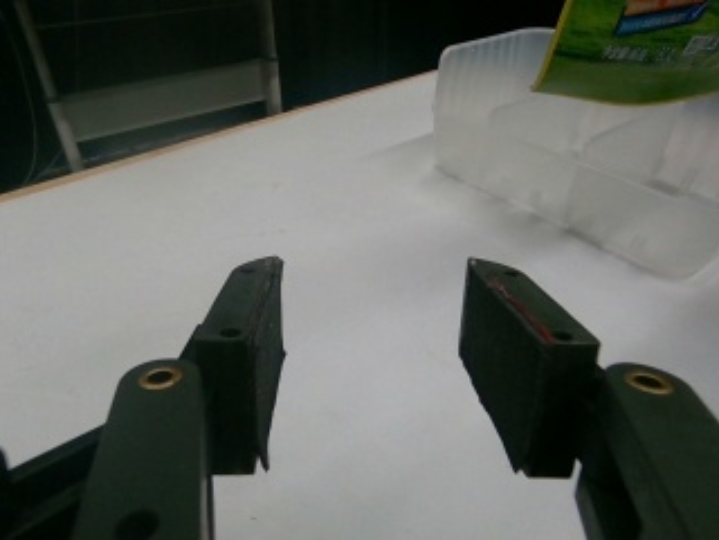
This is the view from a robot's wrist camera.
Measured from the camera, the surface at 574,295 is 29 cm away.
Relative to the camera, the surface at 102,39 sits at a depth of 131 cm.
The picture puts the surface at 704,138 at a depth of 38 cm.
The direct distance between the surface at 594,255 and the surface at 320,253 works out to 18 cm.
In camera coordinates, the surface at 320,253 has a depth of 32 cm.
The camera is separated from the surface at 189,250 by 32 cm.
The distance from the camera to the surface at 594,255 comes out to 33 cm.
